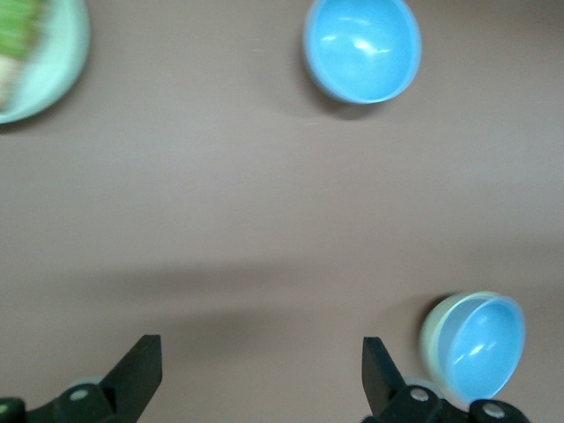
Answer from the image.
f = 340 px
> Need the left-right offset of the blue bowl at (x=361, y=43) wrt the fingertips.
4.1 in right
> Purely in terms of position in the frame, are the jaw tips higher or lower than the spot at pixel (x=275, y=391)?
higher
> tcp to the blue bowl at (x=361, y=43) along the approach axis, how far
10.7 in
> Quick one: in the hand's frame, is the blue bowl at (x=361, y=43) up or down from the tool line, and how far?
9.8 in up
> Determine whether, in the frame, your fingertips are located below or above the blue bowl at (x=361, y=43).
below
